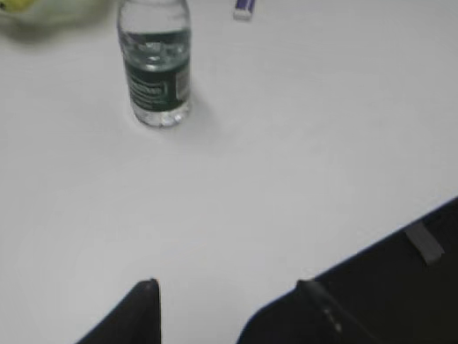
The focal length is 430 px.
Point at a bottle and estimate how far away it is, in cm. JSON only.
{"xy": [155, 26], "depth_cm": 30.8}
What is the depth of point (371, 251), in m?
0.364
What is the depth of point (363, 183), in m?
0.394
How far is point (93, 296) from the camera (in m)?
0.333
